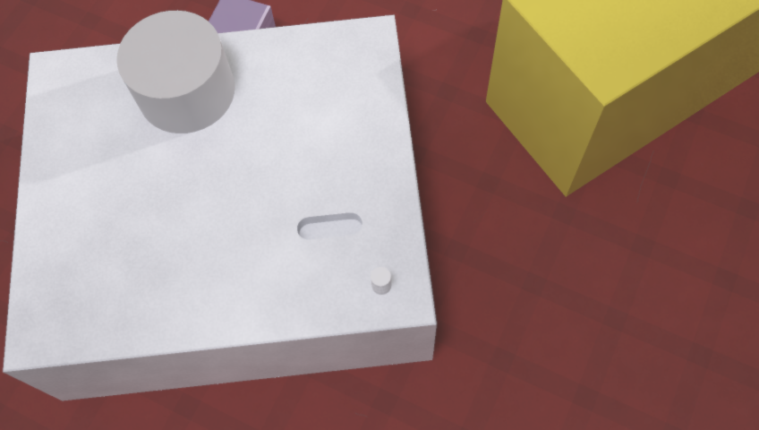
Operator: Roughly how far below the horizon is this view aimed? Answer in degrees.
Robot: Approx. 66 degrees.
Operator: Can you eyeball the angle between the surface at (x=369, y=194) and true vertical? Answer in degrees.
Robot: Approx. 90 degrees.
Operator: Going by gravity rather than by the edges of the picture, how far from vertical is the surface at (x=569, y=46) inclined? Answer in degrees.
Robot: Approx. 90 degrees.
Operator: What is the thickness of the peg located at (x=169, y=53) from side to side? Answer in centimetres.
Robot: Approx. 4cm.
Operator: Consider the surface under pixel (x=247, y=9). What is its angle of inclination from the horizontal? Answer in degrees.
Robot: Approx. 0 degrees.
